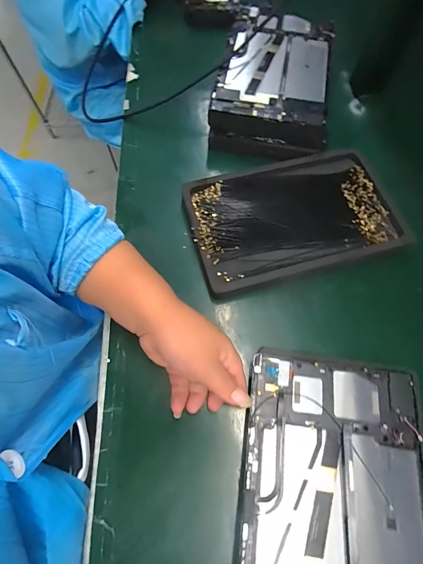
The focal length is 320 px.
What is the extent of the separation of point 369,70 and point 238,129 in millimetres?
226

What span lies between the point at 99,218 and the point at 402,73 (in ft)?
1.59

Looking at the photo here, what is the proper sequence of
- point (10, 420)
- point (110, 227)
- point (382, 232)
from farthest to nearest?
point (382, 232) → point (110, 227) → point (10, 420)

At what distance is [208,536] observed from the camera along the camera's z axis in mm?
278

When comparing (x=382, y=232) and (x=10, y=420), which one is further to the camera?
(x=382, y=232)

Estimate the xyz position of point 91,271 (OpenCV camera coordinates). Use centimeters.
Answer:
(-10.9, -1.0, 28.8)

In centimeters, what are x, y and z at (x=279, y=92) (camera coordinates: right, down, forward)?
(8.9, -24.7, 41.5)

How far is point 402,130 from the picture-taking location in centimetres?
53.9

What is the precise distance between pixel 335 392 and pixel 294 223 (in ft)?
0.66

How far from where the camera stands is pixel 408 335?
1.659 feet

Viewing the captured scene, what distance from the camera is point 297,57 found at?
44.9 centimetres

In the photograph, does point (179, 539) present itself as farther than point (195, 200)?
No

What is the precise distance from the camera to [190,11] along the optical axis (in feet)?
1.82

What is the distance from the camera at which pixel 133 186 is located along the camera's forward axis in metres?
0.43

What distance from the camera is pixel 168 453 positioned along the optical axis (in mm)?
303

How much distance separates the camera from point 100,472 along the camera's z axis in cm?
29.5

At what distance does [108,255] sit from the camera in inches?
11.37

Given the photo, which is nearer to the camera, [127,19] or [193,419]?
[193,419]

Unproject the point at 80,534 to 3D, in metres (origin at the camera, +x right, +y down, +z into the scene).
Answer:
(-0.113, 0.218, 0.274)

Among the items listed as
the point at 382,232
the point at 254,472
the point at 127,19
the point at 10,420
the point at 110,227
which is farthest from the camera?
the point at 127,19

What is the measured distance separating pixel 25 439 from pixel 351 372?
28.1 cm

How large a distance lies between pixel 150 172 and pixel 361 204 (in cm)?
28.2

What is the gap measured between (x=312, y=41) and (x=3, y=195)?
482 millimetres
